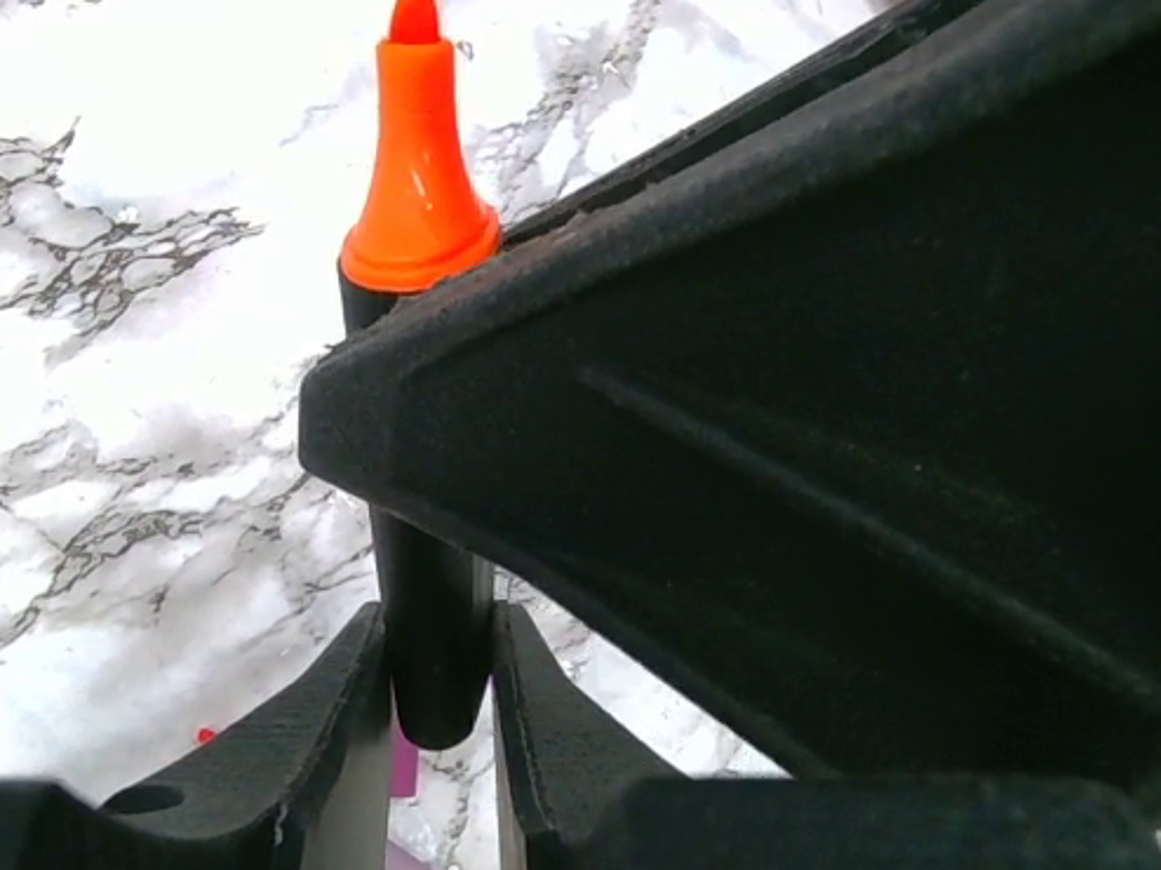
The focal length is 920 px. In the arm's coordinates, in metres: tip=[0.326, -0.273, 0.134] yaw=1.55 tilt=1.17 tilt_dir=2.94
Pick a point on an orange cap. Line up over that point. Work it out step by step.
Orange cap: pixel (424, 226)
Where the gripper would land: (445, 624)
Error right in the picture ≈ -0.024 m
Error up in the picture ≈ 0.033 m
Picture right, in the arm's axes = (cos(yaw), sin(yaw)) = (cos(1.55), sin(1.55)) = (0.021, 1.000)
Picture up, in the arm's axes = (-sin(yaw), cos(yaw)) = (-1.000, 0.021)
Move = error right × picture right + error up × picture up = -0.024 × (0.021, 1.000) + 0.033 × (-1.000, 0.021) = (-0.034, -0.023) m
Target = tip + move = (0.326, -0.273) + (-0.034, -0.023) = (0.292, -0.296) m
Distance to move = √((-0.034)² + (-0.023)²) = 0.041 m
Already lined up (within 0.02 m)? 0.041 ≥ 0.02, so no
